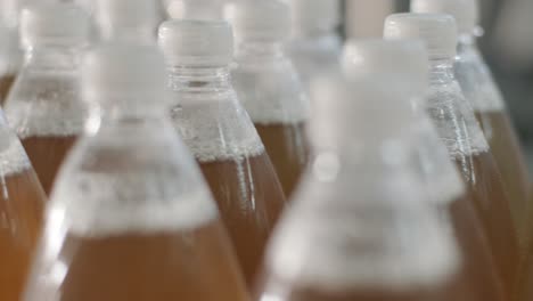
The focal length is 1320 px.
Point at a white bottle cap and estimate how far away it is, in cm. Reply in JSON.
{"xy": [355, 111], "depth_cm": 39.6}
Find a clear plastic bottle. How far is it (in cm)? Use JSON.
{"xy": [221, 135], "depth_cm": 55.3}
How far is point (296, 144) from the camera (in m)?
0.67
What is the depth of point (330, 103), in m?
0.40
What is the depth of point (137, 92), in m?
0.45
